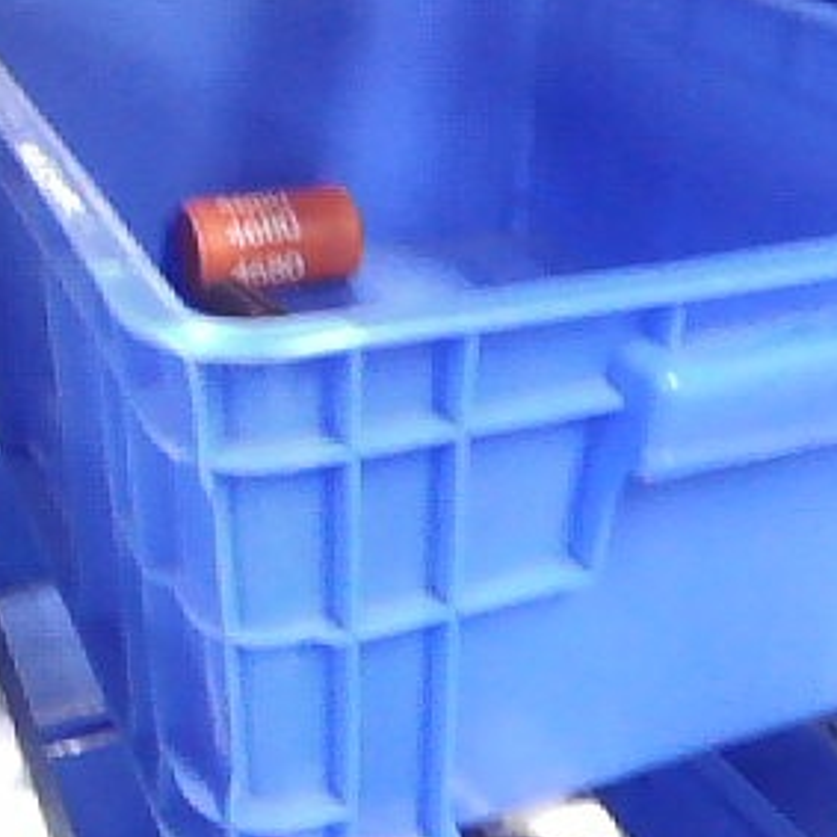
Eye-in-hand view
**Question:** Compute the real length of the orange capacitor at (x=252, y=238). Measure in centimeters. No need to be exact. Leave out the unit.
**Answer:** 9

**Question:** will need to grip the orange capacitor at (x=252, y=238), how wide is it
Measure in centimeters. No need to be exact. Leave out the unit.
**Answer:** 4

**Question:** Can you tell me whether the orange capacitor at (x=252, y=238) or the large blue plastic bin at (x=720, y=409) is closer to the camera?
**Answer:** large blue plastic bin

